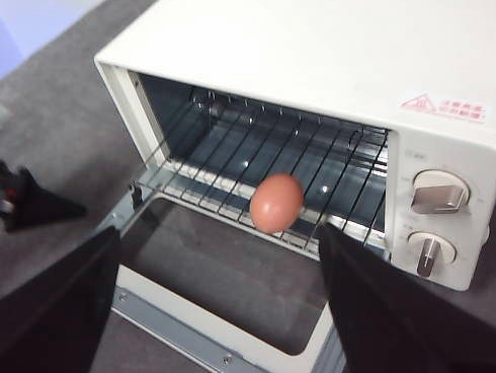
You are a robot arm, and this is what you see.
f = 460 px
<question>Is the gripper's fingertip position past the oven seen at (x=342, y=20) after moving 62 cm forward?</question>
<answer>yes</answer>
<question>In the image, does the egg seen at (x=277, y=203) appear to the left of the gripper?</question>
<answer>no</answer>
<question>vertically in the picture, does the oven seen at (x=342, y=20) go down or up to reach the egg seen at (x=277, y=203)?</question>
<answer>down</answer>
